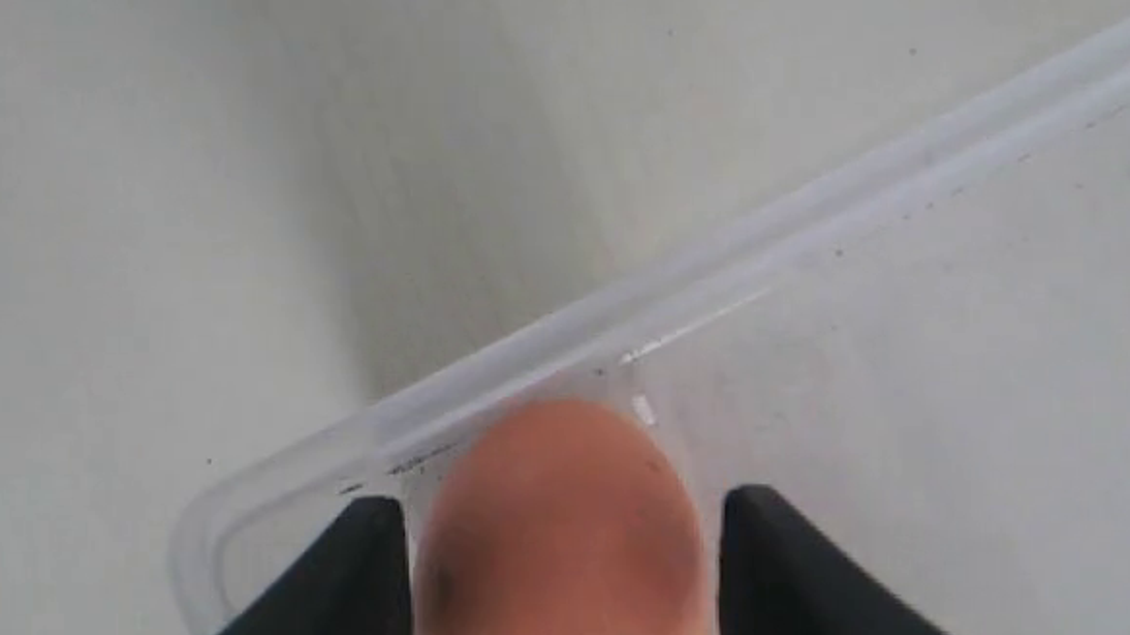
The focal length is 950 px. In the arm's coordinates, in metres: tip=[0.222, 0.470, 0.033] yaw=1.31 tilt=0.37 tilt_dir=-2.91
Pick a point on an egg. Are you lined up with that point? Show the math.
Egg: at (563, 616)
Where the gripper would land: (561, 568)
Gap right in the picture ≈ 0.002 m
Gap up in the picture ≈ -0.003 m
Picture right, in the arm's axes = (cos(yaw), sin(yaw)) = (cos(1.31), sin(1.31)) = (0.258, 0.966)
Picture up, in the arm's axes = (-sin(yaw), cos(yaw)) = (-0.966, 0.258)
Move = gap right × picture right + gap up × picture up = 0.002 × (0.258, 0.966) + (-0.003) × (-0.966, 0.258) = (0.003, 0.001) m
Goal = tip + move = (0.222, 0.470) + (0.003, 0.001) = (0.225, 0.471) m
Distance to move = √(0.003² + 0.001²) = 0.003 m
Lined up (within 0.02 m)? 0.003 < 0.02, so yes
